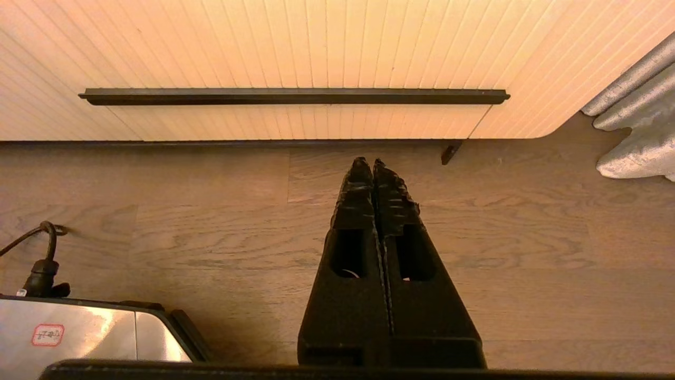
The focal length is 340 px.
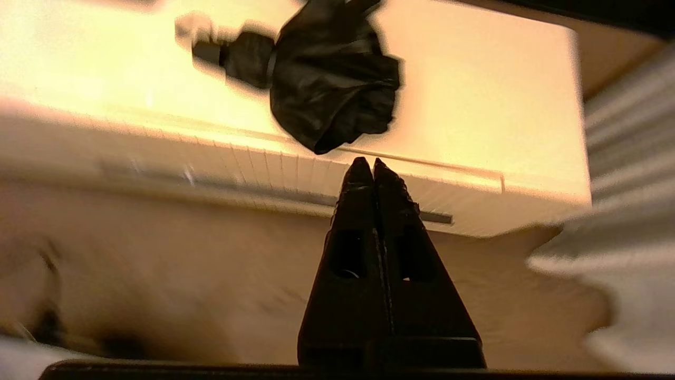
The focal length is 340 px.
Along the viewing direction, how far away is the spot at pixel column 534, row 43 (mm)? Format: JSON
{"estimate_mm": 548}
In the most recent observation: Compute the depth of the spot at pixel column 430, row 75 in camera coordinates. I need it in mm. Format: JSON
{"estimate_mm": 496}
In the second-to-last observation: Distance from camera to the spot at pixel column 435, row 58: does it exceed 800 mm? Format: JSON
{"estimate": false}
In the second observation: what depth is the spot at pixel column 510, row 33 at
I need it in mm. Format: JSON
{"estimate_mm": 549}
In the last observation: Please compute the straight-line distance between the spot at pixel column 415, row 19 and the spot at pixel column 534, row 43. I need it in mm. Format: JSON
{"estimate_mm": 201}
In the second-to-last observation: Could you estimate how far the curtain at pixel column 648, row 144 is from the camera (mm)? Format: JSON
{"estimate_mm": 624}
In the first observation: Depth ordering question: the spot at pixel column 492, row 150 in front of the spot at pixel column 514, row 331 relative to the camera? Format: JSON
{"estimate": false}
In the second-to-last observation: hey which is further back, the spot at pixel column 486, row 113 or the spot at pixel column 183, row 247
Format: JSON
{"estimate": "spot at pixel column 183, row 247"}
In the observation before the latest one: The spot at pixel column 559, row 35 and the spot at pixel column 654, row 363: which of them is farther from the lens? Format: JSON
{"estimate": "spot at pixel column 654, row 363"}
